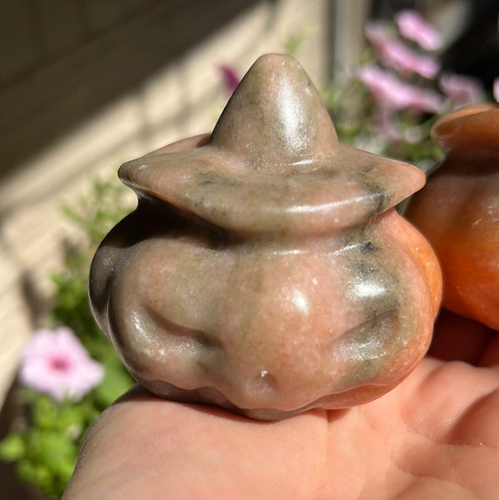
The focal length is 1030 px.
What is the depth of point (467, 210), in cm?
40.8
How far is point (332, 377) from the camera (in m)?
0.35
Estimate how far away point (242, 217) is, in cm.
34.2
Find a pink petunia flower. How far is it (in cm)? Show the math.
Position in the image: (398, 92)
Edge pixels: (357, 74), (441, 108)
Size in pixels = sqrt((441 - 357)**2 + (108 - 74)**2) = 91 px
Actual size ~ 5.5 cm
Depth = focal length * actual size / size in pixels = 1030 * 5.5 / 91 = 62.3 cm
